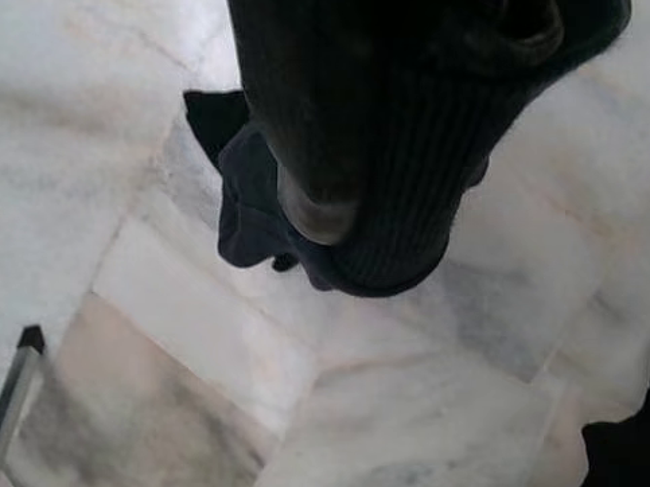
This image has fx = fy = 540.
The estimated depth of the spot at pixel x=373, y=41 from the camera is 8.5 cm.
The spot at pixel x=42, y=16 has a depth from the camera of 63.2 cm.
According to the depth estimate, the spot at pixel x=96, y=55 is 63.6 cm from the camera.
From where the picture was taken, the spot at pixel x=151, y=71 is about 63.7 cm away.
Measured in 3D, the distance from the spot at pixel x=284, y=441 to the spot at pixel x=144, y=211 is 33.3 cm.
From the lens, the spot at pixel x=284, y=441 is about 67.0 cm away.
